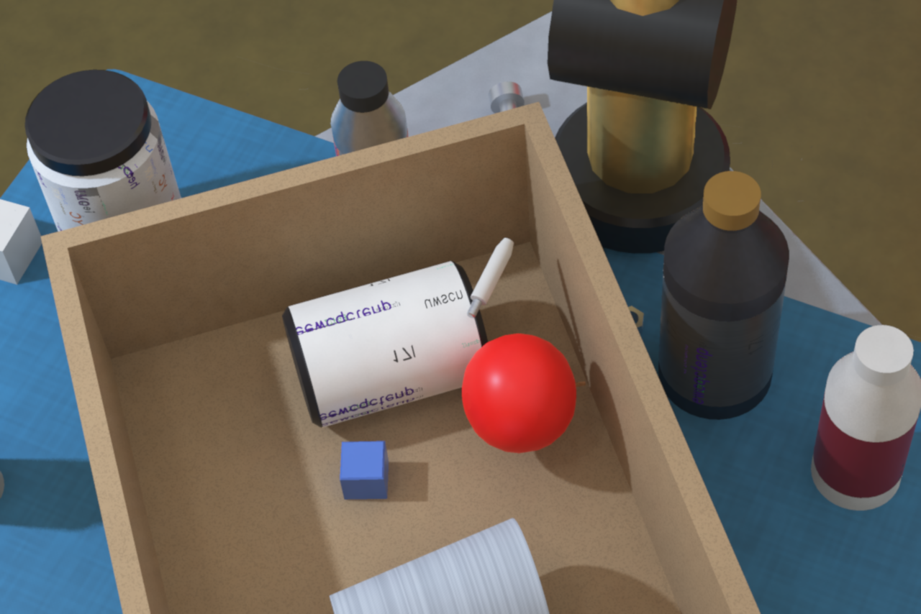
Input: How long would a straight line from the plug at 490,276 to the block at 364,470 be (metres)?
Output: 0.133 meters
Input: How long would a straight line from the point at 98,484 to the point at 858,453 be (metres)?
Output: 0.410 meters
Input: How long would a straight line from the point at 21,148 to the bottle at 722,301 be (metres)?
Output: 1.498 meters
Input: How long would a straight line from the point at 326,186 to the point at 273,205 be (metres)?
Output: 0.033 meters
Input: How long would a straight line from the point at 845,514 to the point at 78,510 be (metres)?
Output: 0.448 meters
Input: How far does the camera sit from the block at 364,470 (metres)?
Output: 1.090 meters
Input: How far off is the plug at 490,276 from whoever took this picture (metres)?
Output: 1.094 meters
Input: What's the depth of the bottle at 722,301 in this frame (metres)?
Output: 1.027 meters
